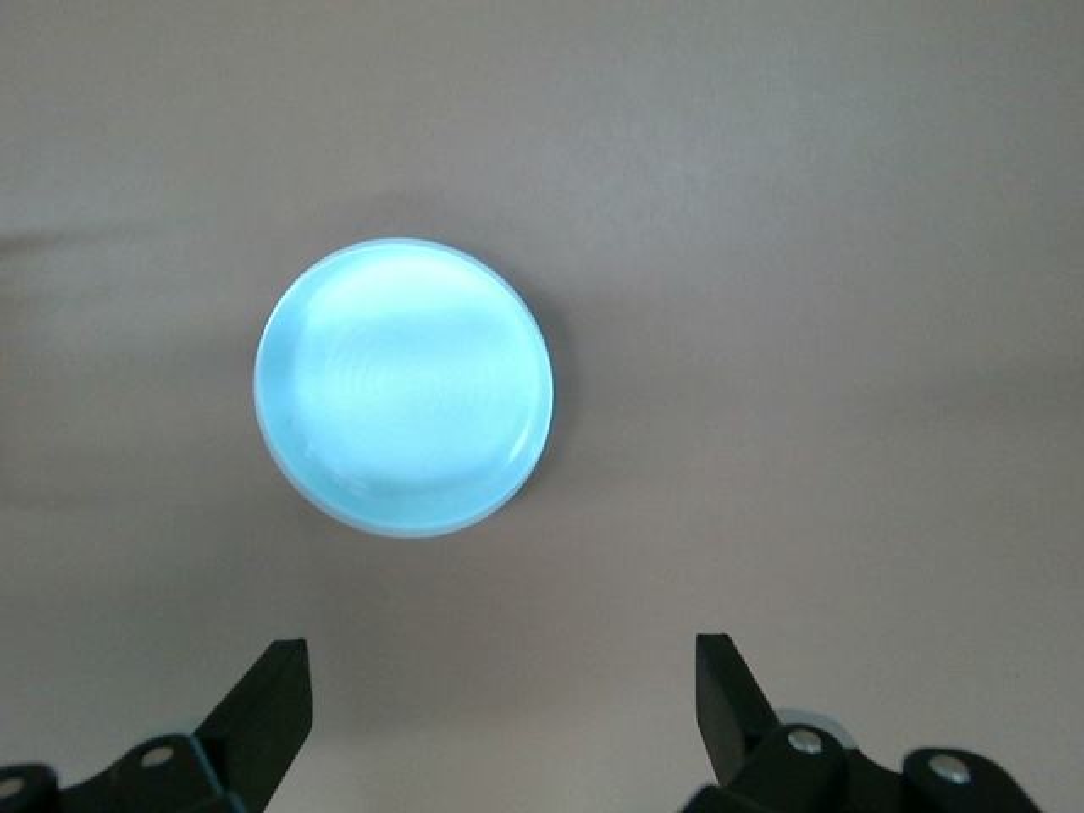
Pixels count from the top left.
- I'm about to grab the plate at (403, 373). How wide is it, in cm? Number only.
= 18.7
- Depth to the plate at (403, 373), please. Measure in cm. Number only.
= 41.5
